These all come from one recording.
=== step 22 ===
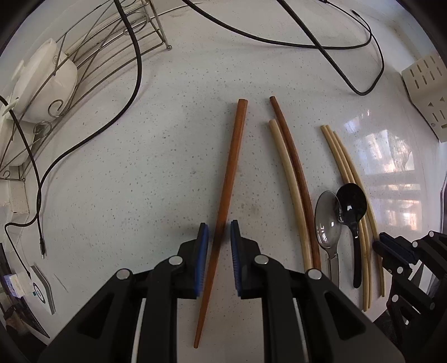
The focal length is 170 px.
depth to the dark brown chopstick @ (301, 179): 125 mm
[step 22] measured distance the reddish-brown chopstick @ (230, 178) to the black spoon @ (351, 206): 107 mm
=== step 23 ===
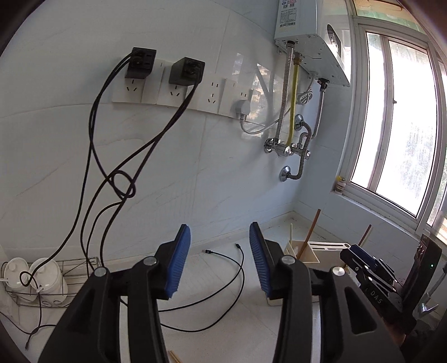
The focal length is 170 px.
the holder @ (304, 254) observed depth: 351 mm
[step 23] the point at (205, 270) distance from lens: 444 mm
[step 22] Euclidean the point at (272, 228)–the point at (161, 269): 91 mm
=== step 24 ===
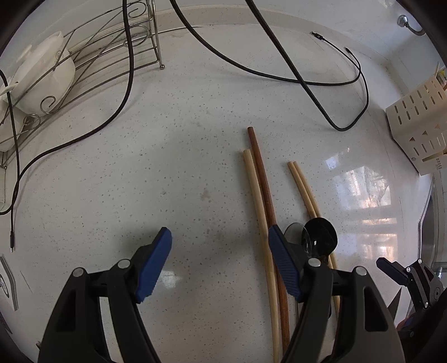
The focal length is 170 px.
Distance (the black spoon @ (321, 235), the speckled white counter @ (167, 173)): 137 mm
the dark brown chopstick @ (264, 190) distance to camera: 136 mm
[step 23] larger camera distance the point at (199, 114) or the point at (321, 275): The point at (199, 114)
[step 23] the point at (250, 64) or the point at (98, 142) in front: The point at (98, 142)
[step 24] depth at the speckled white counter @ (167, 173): 132 mm
